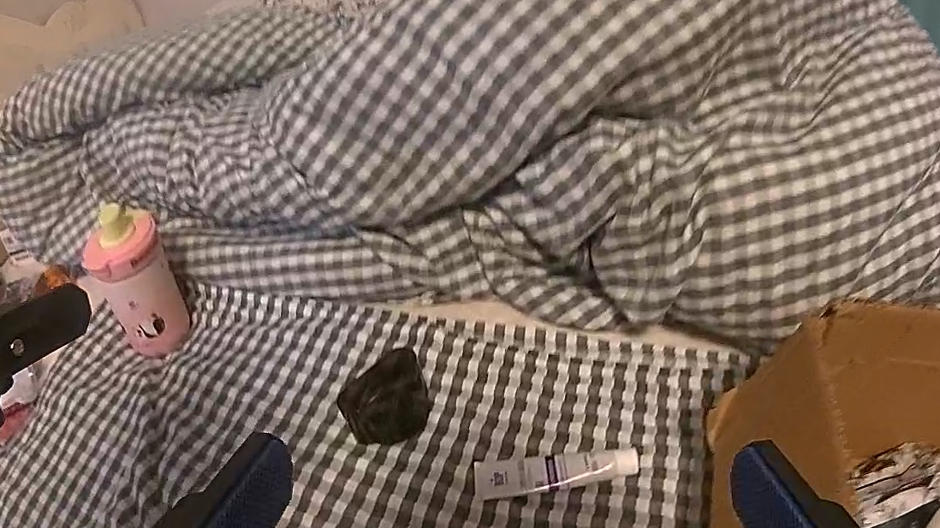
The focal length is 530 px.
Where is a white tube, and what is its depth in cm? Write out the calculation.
Position in the image: (556, 471)
Opposite edges: (473, 482), (639, 466)
Size in the image = √((639 − 473)² + (482 − 466)²) = 167 px
Real size ≈ 11.7 cm
Depth = focal length × real size ÷ size in the image = 530 × 11.7 ÷ 167 = 37.1 cm
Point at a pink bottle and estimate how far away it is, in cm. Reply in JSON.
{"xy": [136, 291], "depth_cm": 41.8}
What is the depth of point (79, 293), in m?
0.132
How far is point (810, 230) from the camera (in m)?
0.353
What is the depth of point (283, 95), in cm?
41.5
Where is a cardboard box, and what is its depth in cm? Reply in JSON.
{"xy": [935, 483], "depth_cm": 25.4}
